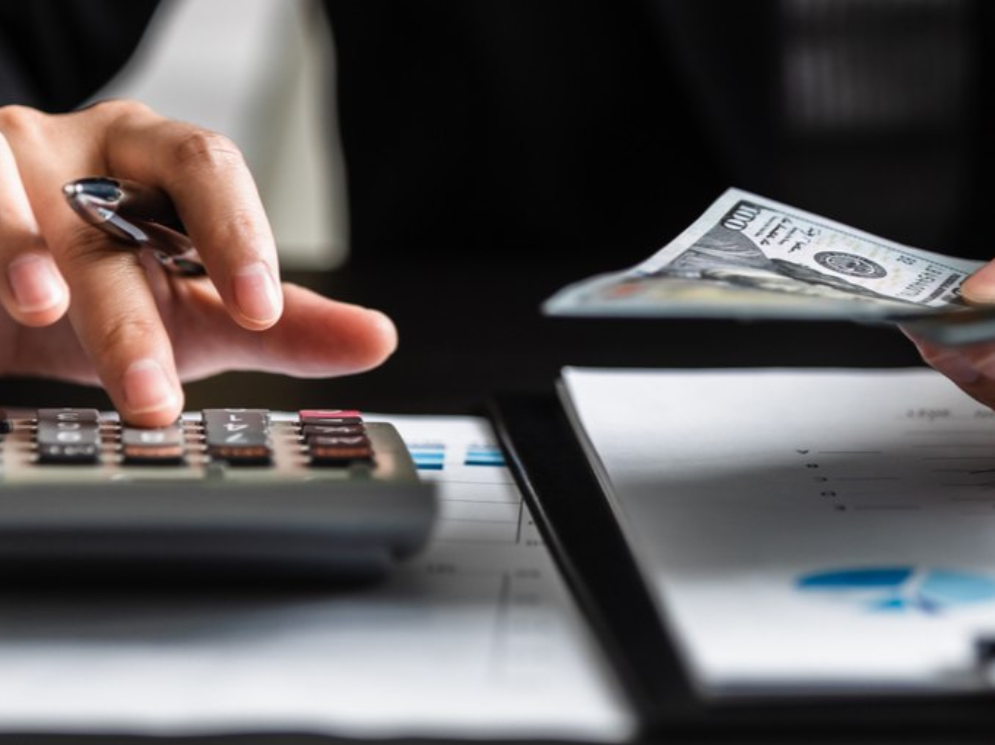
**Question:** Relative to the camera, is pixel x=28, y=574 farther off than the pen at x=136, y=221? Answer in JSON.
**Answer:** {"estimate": false}

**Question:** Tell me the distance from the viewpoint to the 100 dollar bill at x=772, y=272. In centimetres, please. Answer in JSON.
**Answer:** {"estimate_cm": 50.5}

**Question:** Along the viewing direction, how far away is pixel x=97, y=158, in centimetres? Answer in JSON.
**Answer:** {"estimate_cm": 60.5}

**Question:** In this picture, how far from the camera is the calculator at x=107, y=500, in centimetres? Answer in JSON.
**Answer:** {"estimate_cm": 42.0}

